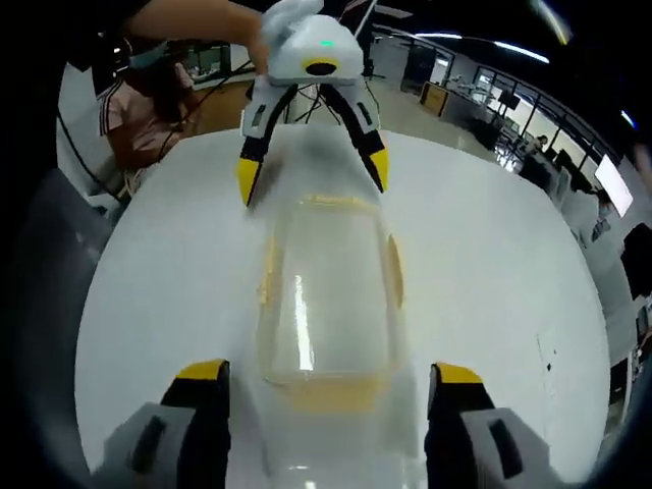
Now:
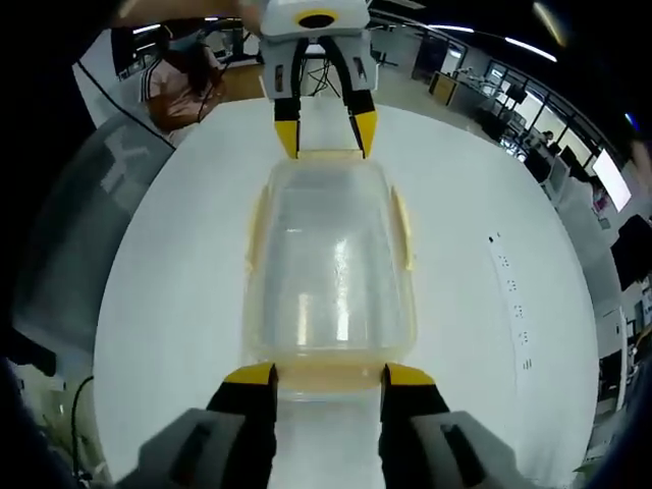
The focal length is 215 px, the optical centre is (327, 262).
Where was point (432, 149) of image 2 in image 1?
[481, 214]
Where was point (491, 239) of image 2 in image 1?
[548, 360]
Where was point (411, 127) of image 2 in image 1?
[446, 174]
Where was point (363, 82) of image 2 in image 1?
moved
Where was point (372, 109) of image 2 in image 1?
moved
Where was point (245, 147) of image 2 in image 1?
[194, 247]
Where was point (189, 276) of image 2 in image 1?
out of view
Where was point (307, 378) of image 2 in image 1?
moved
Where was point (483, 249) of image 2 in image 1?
[540, 383]
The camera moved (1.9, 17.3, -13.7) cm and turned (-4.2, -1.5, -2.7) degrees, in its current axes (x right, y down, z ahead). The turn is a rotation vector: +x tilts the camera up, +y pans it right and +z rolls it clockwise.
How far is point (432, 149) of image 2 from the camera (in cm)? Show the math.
Match in image 1: (481, 214)
Lens distortion: too large to triangulate
Estimated depth ≈ 39.8 cm
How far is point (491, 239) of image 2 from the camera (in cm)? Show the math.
Match in image 1: (548, 360)
Lens distortion: too large to triangulate
Estimated depth ≈ 28.2 cm
